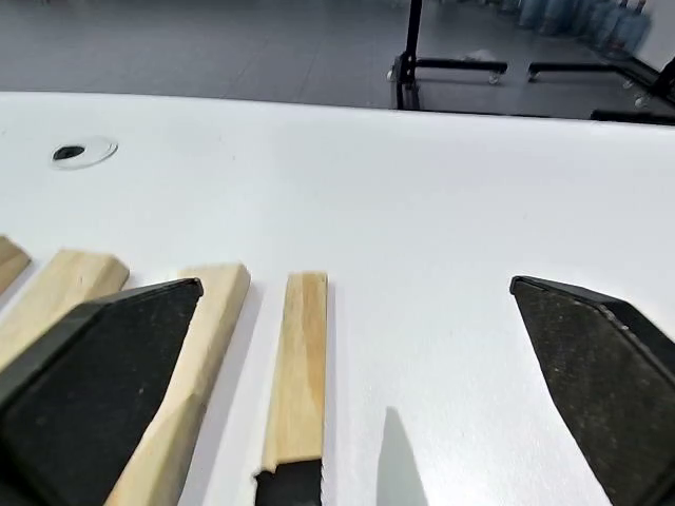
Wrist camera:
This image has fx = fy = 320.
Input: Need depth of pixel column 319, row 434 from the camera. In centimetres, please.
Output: 13.5 centimetres
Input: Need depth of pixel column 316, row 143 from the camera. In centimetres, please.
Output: 34.7 centimetres
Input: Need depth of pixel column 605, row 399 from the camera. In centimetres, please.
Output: 6.2 centimetres
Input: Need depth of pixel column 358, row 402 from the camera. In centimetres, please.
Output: 16.8 centimetres
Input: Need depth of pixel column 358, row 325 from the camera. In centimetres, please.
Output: 19.9 centimetres
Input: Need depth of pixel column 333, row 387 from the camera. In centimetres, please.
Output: 17.3 centimetres
